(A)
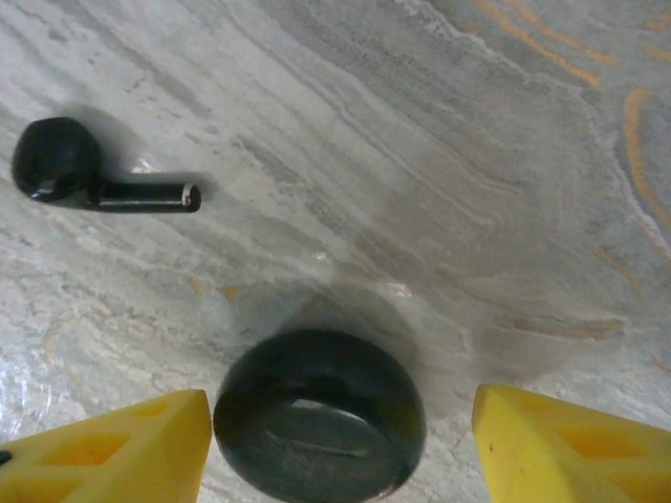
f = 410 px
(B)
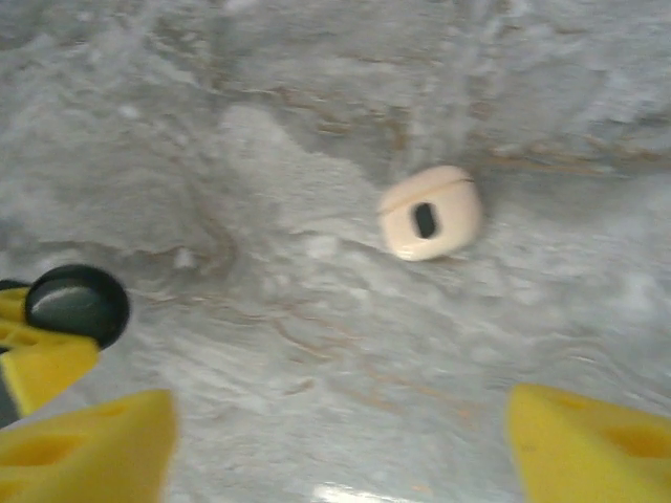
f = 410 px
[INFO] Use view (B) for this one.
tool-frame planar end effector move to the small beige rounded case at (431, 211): right by 5 centimetres / up by 0 centimetres
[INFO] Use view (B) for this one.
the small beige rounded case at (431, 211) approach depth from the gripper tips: 13 centimetres
